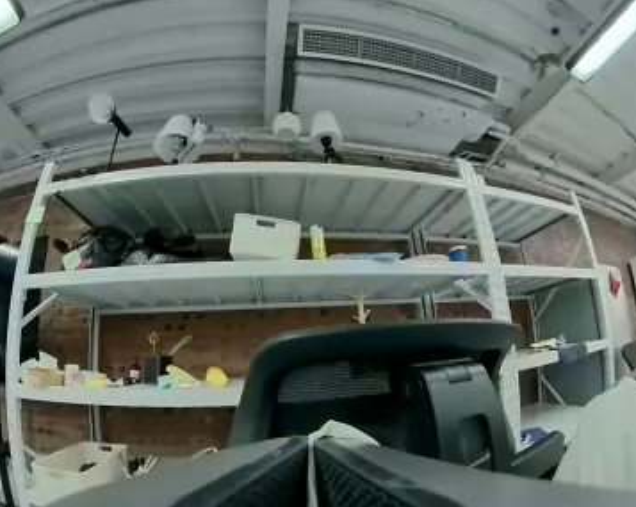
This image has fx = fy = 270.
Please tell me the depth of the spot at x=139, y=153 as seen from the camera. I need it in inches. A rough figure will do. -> 67
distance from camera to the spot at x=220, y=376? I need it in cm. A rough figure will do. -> 83
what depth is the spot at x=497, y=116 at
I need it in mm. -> 1989
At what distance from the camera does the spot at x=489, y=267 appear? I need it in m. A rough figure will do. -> 1.04
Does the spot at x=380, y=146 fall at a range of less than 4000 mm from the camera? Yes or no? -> yes
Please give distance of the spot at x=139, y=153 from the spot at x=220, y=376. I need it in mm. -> 1722
